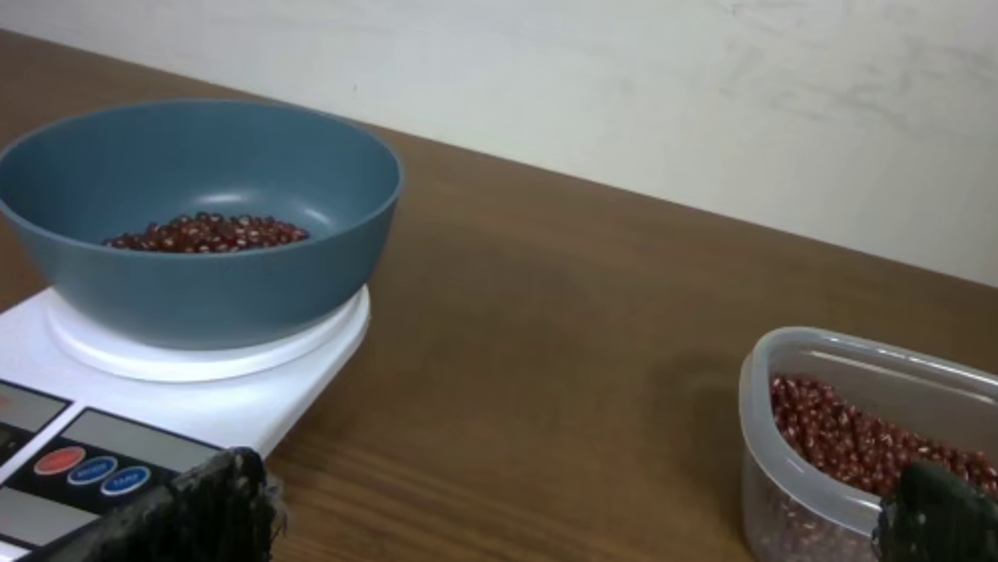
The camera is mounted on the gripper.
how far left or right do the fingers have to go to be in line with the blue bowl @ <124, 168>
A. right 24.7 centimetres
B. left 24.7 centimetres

B

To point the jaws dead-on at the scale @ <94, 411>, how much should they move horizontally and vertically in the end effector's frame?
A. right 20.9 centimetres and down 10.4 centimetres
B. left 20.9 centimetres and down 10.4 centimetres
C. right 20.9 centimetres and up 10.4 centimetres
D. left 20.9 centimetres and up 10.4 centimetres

B

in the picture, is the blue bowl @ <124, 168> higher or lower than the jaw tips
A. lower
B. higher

B

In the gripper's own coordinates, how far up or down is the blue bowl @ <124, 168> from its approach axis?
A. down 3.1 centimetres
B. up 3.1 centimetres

A

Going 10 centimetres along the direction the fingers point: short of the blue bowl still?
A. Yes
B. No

A

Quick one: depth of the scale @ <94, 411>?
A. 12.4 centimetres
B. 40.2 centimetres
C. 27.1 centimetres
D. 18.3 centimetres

C

